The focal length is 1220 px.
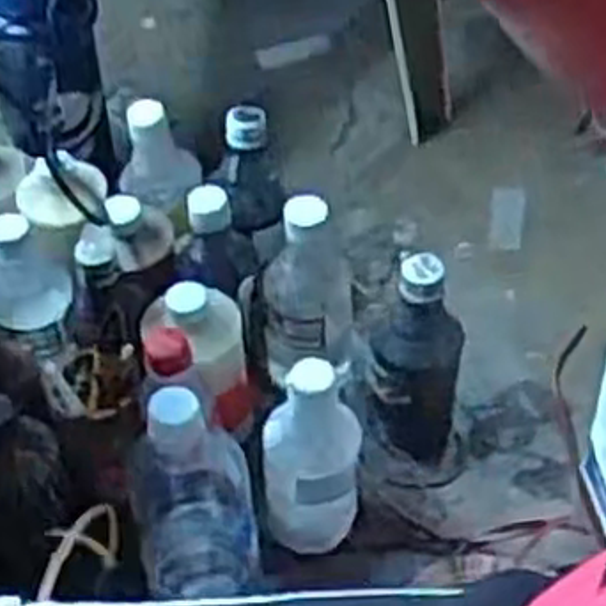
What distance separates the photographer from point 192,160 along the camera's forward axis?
100.4cm

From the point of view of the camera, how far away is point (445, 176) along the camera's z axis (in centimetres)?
118.7

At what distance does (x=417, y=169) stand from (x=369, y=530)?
0.41 meters

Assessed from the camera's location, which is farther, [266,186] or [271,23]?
[271,23]

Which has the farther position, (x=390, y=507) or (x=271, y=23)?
(x=271, y=23)

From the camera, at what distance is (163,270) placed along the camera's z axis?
0.94 metres

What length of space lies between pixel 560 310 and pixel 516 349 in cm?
5.7

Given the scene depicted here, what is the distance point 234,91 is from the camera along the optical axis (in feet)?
4.26

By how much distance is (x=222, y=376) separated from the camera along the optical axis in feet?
2.99

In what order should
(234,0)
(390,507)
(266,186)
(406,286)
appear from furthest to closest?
1. (234,0)
2. (266,186)
3. (390,507)
4. (406,286)

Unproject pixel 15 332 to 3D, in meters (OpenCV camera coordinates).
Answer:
(-0.219, 0.022, 0.923)

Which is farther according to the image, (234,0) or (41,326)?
(234,0)

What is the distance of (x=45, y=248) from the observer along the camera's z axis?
96.2 cm

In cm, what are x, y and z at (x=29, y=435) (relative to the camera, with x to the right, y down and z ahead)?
(-18.9, 9.1, 83.4)

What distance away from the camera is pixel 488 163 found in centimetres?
118.9

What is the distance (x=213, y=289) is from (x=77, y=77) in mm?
242

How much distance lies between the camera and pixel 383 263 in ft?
3.63

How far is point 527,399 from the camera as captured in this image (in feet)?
3.28

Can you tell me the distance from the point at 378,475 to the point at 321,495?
0.12 m

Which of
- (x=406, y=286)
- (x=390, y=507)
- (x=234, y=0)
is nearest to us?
(x=406, y=286)

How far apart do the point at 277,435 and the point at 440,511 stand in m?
0.17

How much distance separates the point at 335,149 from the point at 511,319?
274 mm

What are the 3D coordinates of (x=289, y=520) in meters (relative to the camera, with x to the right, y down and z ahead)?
(-0.010, 0.156, 0.870)
